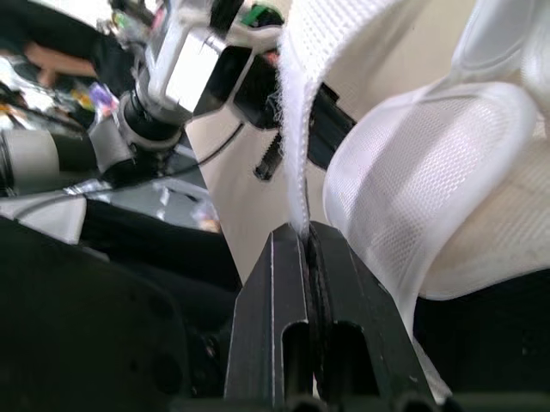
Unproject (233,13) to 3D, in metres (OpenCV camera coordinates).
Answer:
(-0.022, -0.097, 0.164)

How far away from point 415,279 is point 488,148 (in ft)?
0.13

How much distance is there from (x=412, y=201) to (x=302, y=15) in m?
0.06

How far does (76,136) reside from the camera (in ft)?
1.12

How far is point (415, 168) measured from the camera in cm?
10.2

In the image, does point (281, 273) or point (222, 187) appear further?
point (222, 187)

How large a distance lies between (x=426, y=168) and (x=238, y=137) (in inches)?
11.67

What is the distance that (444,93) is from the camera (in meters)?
0.11

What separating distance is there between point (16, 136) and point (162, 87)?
22.1 centimetres

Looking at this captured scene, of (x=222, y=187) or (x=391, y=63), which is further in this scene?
(x=222, y=187)

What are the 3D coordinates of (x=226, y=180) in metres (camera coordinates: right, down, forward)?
(-0.055, -0.031, 0.367)

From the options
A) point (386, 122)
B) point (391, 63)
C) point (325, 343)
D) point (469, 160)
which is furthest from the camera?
point (391, 63)

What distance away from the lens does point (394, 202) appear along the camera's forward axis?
0.340ft

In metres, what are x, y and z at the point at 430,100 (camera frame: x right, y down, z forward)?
(0.051, -0.036, 0.112)

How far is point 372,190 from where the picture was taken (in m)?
0.12

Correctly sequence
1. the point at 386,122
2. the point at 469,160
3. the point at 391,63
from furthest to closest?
the point at 391,63, the point at 386,122, the point at 469,160

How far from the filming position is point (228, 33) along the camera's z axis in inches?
6.48

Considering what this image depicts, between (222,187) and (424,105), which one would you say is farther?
(222,187)

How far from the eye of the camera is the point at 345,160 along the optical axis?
14.0 centimetres

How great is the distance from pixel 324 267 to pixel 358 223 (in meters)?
0.05

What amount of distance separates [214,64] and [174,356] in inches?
9.00

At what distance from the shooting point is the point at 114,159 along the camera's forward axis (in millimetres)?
336

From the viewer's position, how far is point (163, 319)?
29.1cm
